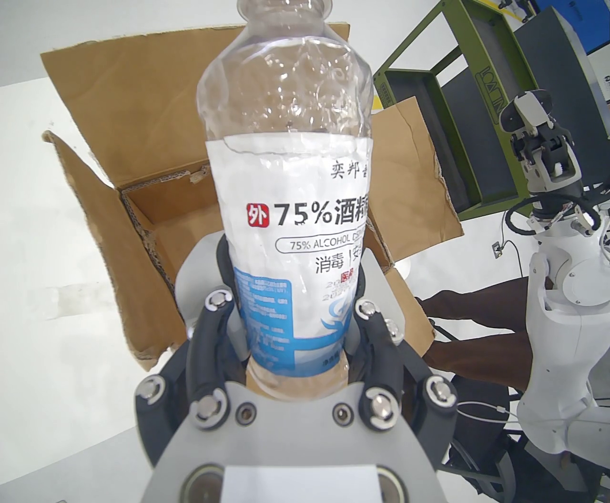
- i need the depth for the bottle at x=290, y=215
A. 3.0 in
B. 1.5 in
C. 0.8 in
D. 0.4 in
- A
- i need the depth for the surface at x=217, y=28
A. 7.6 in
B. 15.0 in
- A
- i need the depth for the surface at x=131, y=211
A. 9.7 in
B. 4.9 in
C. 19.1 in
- A
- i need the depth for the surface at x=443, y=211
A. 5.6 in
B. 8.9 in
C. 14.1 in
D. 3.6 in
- C
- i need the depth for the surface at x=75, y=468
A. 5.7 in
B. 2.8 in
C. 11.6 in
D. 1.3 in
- C
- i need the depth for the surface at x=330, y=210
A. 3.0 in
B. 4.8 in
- A
